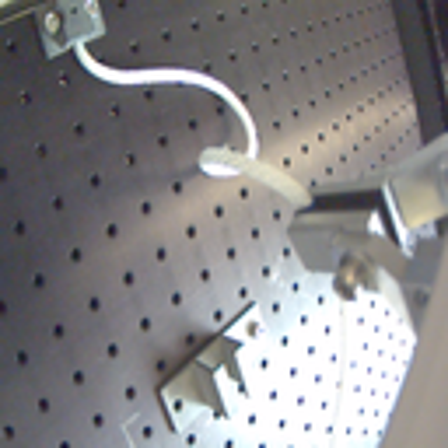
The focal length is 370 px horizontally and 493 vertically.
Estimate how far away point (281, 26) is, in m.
0.294
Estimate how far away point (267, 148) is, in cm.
28.5
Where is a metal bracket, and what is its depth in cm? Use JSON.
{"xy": [218, 379], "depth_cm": 22.7}
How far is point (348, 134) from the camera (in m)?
0.345
